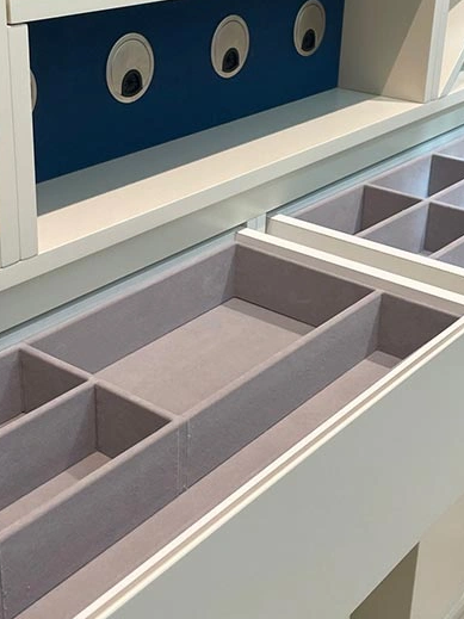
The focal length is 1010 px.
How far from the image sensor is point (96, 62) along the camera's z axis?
3.94ft

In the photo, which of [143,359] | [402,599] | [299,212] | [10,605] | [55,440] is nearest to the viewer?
[10,605]

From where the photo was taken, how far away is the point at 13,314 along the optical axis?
974 millimetres

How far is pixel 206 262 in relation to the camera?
3.92 feet

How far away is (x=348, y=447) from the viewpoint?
2.90 ft

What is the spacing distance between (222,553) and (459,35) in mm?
1040

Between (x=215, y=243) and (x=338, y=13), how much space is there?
0.54 meters

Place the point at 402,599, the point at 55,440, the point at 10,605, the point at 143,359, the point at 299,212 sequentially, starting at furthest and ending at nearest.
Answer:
the point at 402,599
the point at 299,212
the point at 143,359
the point at 55,440
the point at 10,605

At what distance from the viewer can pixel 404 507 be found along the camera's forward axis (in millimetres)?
1024

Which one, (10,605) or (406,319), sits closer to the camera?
(10,605)

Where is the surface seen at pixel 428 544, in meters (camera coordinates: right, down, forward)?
(0.39, 0.46, 2.05)

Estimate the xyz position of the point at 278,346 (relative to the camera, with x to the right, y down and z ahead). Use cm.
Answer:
(5, 4, 117)

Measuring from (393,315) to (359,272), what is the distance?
64mm

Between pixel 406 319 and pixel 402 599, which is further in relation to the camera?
pixel 402 599

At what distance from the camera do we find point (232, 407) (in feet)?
3.15

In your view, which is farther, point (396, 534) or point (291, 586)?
point (396, 534)

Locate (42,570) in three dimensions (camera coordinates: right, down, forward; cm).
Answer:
(-15, 20, 81)

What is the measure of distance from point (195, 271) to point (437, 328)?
0.93 feet

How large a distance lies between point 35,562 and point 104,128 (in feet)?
1.99

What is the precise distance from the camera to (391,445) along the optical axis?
953mm

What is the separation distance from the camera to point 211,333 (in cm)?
118

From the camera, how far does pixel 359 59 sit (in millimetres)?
1535

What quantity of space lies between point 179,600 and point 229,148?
0.71 m
